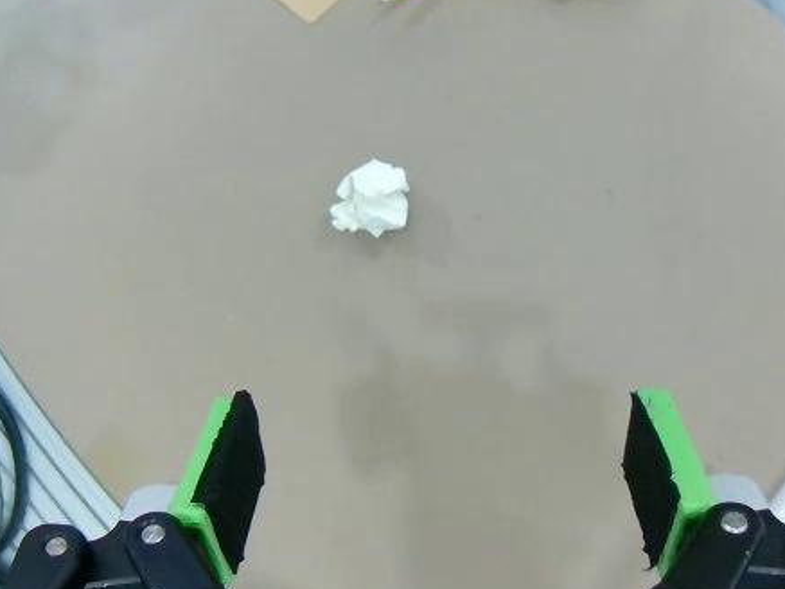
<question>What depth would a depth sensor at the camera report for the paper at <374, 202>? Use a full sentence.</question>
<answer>The picture puts the paper at <374, 202> at a depth of 0.40 metres.</answer>
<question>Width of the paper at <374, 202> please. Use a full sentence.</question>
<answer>Measured across, the paper at <374, 202> comes to 0.04 metres.</answer>
